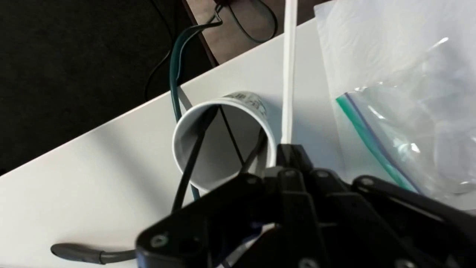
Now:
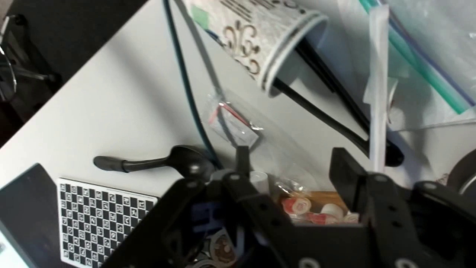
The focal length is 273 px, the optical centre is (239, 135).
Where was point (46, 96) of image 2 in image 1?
out of view
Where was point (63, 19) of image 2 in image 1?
out of view
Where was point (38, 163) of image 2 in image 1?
out of view
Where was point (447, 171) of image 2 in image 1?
hidden
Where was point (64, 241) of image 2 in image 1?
out of view
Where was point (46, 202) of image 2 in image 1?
out of view
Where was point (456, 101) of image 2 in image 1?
hidden
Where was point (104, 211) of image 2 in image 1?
out of view
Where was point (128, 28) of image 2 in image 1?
[120, 120]
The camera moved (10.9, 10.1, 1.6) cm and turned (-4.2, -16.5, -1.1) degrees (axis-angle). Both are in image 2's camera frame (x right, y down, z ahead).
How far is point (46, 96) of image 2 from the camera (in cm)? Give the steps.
Match in image 1: out of view, so can't triangulate
Depth by eye ~ 209.4 cm
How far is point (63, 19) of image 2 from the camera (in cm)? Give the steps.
Match in image 1: out of view, so can't triangulate
Depth by eye ~ 171.1 cm
